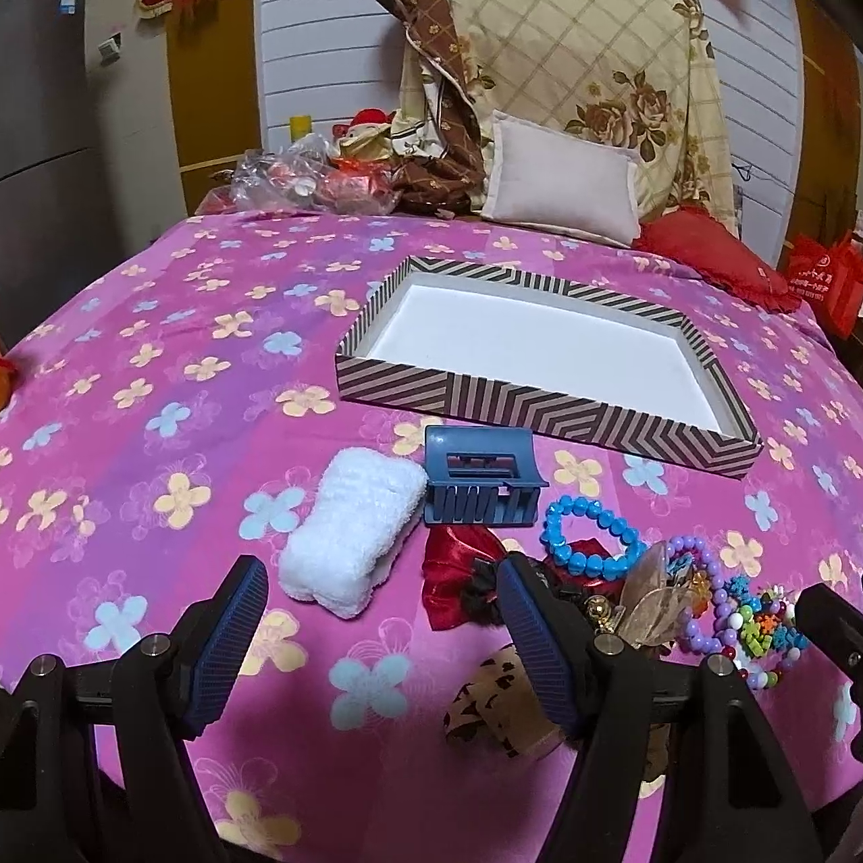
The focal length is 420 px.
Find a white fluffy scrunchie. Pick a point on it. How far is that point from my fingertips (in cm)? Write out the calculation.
Where the fingertips would meet: pixel (381, 562), depth ≈ 13.1 cm
White fluffy scrunchie: pixel (352, 544), depth ≈ 17.3 cm
Forward = object depth - fingertip depth = 17.3 - 13.1 = 4.2 cm
Right of the fingertips ≈ -1.3 cm
Down from the fingertips ≈ 0.4 cm
Total distance = √(forward² + right² + down²) = √(4.2² + (-1.3)² + 0.4²) = 4.4 cm
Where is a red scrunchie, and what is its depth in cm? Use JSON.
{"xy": [453, 574], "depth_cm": 18.6}
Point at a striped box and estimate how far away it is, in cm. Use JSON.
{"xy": [524, 406], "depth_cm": 25.9}
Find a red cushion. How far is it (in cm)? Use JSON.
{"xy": [713, 260], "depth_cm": 59.0}
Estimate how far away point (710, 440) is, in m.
0.225
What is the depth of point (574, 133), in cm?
79.5
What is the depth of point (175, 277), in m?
0.533
